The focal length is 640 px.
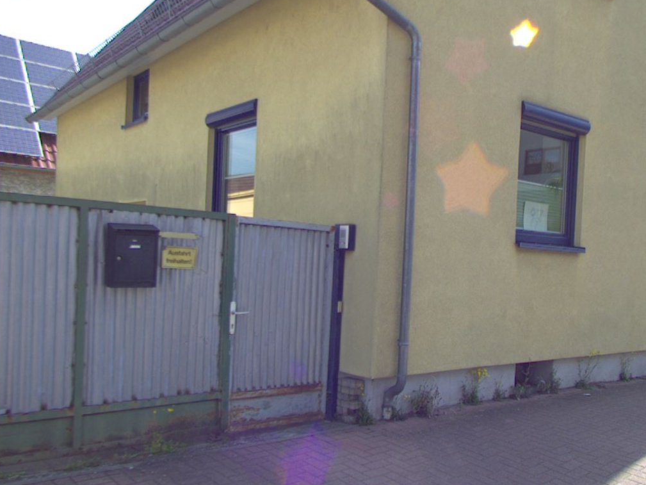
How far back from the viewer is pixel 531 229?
21.7 feet

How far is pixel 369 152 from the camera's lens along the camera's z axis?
5104mm

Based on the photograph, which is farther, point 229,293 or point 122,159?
point 122,159

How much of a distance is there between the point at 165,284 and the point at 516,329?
3511 millimetres

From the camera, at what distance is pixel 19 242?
3810 mm

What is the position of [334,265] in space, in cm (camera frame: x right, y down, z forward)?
(9, 17, 489)

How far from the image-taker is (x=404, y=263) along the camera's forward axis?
5351 mm

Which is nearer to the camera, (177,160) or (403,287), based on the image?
(403,287)

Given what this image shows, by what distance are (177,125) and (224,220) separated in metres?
1.98

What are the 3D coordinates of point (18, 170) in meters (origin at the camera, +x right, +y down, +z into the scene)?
(-5.67, -1.28, 12.11)

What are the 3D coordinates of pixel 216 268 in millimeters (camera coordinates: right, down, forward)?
(-784, 183, 4719)

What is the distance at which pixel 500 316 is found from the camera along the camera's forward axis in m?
6.09

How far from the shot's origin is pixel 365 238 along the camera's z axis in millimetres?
5087

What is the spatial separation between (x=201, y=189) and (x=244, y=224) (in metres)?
1.51

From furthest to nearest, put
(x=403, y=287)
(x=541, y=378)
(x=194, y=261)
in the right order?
(x=541, y=378)
(x=403, y=287)
(x=194, y=261)

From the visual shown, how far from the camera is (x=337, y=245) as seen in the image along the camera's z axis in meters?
4.91

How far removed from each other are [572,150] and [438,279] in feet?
7.75

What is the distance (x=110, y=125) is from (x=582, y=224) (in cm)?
587

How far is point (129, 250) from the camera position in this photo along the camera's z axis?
4.34 meters

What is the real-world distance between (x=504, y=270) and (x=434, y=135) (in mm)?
1503

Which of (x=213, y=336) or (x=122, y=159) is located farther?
(x=122, y=159)

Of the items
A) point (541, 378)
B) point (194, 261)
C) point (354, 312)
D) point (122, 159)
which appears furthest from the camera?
point (122, 159)

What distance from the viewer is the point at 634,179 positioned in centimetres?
749
